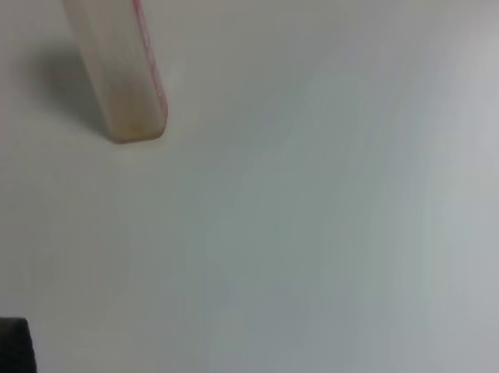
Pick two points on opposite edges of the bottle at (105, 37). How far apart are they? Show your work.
True size: about 4.2 cm
Edges: (78, 45), (146, 27)
Size in pixels = sqrt((146 - 78)^2 + (45 - 27)^2) = 70 px
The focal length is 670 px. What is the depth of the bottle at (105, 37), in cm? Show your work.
Distance from the camera = focal length * true size / size in pixels = 670 * 4.2 / 70 = 40.2 cm
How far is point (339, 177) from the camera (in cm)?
44.1
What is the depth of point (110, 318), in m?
0.38
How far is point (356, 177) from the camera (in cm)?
44.1
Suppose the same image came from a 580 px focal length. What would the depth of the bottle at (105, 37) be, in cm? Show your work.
Distance from the camera = focal length * true size / size in pixels = 580 * 4.2 / 70 = 34.8 cm
